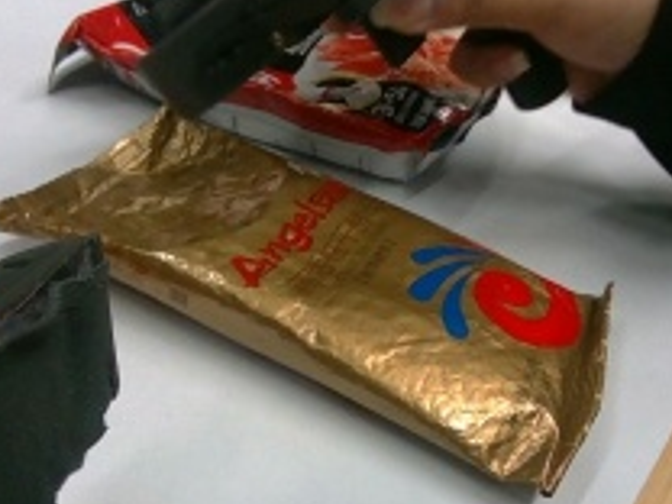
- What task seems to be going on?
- Handling packaged goods
- In this picture, how far from the camera is the gold packet at 373,292 (cm)? Roughly is fine.
- 21 centimeters
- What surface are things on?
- They are on a plain white surface.
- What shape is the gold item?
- It is a long, roughly rectangular block with crimped ends.
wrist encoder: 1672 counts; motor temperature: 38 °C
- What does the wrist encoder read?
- The wrist encoder reads 1672 counts.
